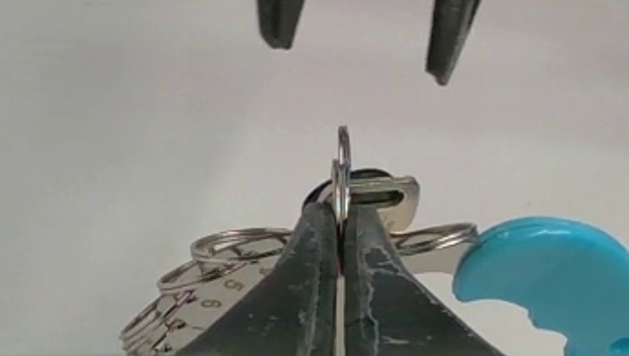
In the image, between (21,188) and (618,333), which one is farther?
(21,188)

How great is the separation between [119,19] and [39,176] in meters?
0.144

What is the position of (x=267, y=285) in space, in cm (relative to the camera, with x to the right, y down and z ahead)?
(-0.6, 1.4, 10.3)

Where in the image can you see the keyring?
(560, 282)

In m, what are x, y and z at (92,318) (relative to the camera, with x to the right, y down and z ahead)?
(-0.099, 0.063, 0.364)

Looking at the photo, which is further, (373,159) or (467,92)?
(467,92)

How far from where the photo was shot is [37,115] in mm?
466

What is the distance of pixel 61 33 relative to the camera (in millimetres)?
521

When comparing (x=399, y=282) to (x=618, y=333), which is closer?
(x=399, y=282)

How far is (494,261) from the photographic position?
0.163 meters

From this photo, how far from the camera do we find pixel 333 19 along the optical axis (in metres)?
0.507

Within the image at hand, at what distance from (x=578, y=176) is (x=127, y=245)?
0.228 meters

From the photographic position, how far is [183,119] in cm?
45.2

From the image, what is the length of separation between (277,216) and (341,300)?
0.293 m

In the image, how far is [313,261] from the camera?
0.112 m

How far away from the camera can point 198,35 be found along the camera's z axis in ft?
1.663

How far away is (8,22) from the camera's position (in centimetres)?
53.5

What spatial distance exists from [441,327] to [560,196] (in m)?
0.319
